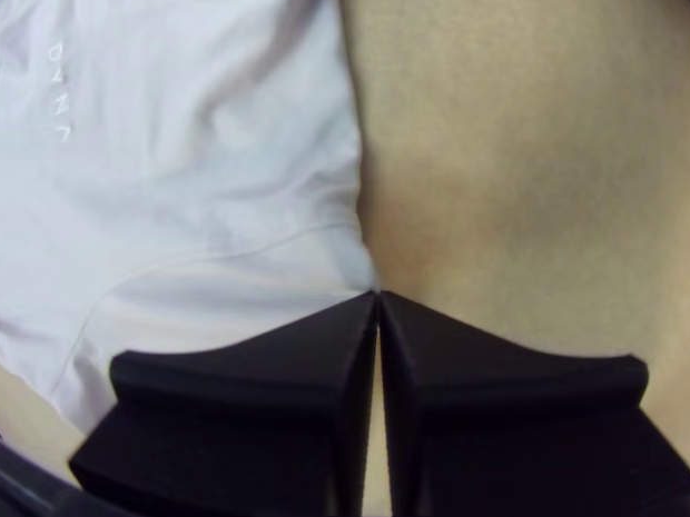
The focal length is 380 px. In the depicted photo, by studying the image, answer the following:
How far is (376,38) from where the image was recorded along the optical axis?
0.126 meters

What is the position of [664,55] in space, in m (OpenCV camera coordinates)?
(0.141, -0.085, 0.106)

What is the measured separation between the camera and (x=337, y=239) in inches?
5.69

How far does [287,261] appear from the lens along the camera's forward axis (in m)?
0.150

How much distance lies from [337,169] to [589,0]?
129mm

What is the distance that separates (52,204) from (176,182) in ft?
0.318

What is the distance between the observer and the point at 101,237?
0.170 metres

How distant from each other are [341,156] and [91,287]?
158 mm

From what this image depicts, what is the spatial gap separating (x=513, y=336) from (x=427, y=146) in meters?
0.089

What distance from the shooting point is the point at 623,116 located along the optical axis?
11.9cm

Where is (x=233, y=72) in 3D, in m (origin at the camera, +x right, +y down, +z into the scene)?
(-0.046, -0.072, 0.135)

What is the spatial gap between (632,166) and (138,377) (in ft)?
0.575

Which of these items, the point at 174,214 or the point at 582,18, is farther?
the point at 174,214

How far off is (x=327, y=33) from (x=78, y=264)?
178mm

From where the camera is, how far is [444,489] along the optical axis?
0.033 m

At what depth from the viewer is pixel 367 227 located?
0.146 metres

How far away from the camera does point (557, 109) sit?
12.3cm

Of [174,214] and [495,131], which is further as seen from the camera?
[174,214]

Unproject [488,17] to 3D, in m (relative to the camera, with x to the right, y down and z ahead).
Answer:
(0.054, -0.091, 0.117)

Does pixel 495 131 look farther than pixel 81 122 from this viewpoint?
No

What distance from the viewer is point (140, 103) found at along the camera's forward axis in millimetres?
147
